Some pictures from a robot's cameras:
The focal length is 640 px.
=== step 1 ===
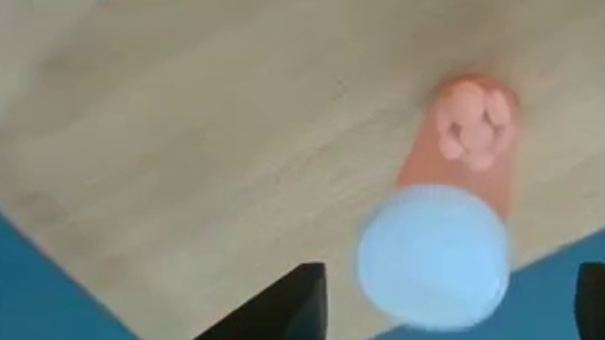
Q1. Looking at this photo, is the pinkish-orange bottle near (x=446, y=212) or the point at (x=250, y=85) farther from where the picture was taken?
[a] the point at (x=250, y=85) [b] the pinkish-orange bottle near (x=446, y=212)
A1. a

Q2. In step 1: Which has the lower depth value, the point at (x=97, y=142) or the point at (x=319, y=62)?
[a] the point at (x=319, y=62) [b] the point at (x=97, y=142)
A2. a

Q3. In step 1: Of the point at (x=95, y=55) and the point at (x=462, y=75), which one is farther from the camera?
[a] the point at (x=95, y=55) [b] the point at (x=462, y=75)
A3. a

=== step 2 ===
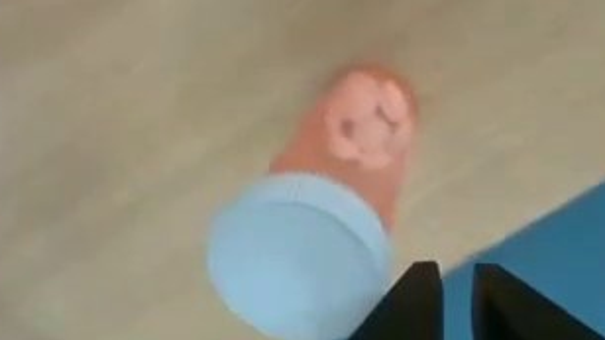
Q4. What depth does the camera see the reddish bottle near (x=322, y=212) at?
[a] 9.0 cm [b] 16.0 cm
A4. a

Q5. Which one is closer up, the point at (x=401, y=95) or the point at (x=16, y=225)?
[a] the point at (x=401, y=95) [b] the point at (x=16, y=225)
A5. a

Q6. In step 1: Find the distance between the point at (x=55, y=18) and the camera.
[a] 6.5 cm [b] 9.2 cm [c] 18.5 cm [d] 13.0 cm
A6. c

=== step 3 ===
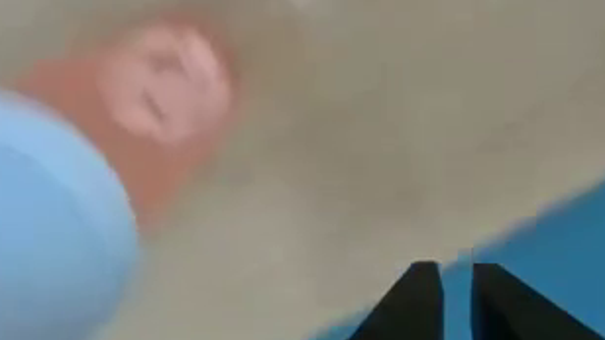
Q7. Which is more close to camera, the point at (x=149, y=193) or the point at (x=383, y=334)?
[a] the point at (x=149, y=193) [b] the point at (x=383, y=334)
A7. b

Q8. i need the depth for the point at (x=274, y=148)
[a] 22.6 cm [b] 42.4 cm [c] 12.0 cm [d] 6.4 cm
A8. c

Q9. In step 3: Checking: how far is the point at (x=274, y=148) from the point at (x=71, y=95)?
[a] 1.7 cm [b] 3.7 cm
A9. b

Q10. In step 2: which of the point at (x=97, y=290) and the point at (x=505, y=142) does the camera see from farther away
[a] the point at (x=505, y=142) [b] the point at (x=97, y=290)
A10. b

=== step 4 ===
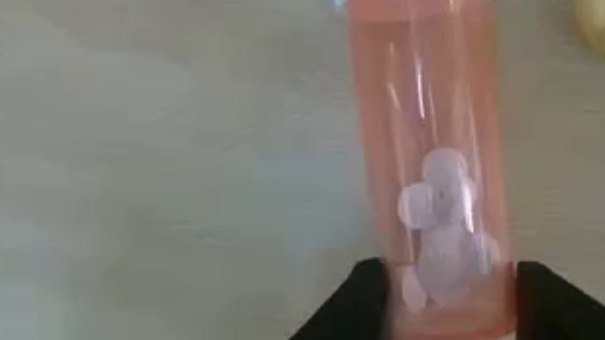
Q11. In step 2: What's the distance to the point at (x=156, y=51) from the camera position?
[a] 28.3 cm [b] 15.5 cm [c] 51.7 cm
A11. b

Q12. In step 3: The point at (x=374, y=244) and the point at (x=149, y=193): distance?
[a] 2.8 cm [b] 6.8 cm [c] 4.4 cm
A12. c

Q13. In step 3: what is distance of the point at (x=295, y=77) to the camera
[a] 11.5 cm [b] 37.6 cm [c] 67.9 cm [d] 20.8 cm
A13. a

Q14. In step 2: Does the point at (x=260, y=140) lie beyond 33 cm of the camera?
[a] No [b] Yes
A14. a

